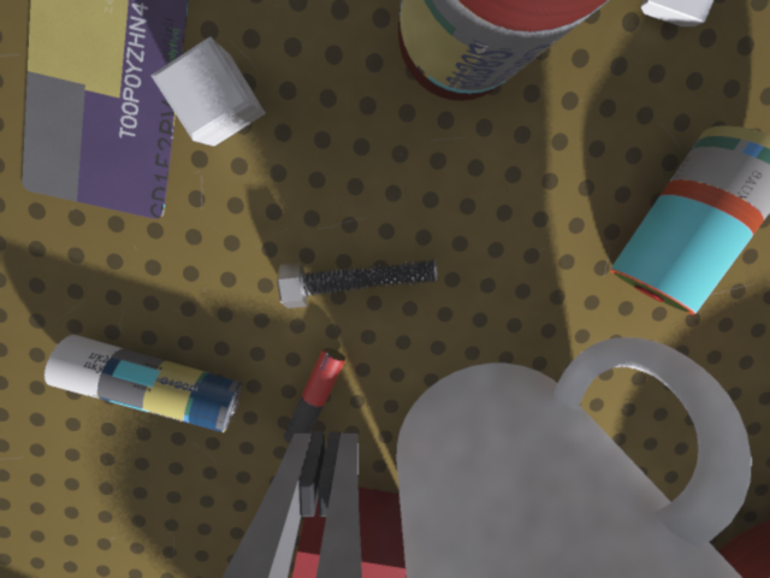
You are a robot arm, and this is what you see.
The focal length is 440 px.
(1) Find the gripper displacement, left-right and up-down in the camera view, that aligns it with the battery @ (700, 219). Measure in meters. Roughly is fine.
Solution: 0.12 to the right; 0.04 up
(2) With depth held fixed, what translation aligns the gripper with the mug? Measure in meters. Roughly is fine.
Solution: 0.06 to the right; 0.03 down
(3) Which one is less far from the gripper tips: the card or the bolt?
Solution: bolt
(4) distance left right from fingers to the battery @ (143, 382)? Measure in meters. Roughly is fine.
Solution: 0.08 to the left
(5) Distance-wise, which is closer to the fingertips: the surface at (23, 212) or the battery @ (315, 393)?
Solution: battery @ (315, 393)
